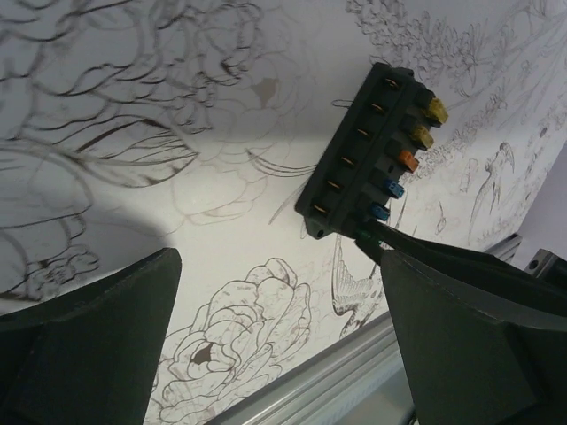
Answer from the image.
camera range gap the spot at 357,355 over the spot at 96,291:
0.291 m
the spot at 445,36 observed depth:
0.220 m
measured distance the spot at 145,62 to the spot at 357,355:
0.366 m
